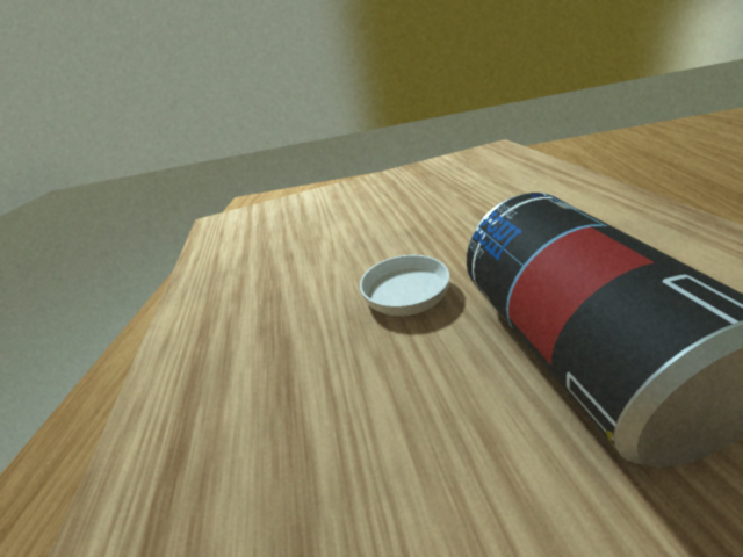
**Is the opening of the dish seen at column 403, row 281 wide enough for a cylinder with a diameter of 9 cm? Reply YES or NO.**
NO

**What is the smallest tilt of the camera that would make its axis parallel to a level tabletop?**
33 deg

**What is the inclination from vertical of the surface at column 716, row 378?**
0 deg

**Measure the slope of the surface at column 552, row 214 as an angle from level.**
1 deg

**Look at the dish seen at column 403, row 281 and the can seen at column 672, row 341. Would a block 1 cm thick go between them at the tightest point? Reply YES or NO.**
YES

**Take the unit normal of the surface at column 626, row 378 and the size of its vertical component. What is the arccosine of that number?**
60 deg

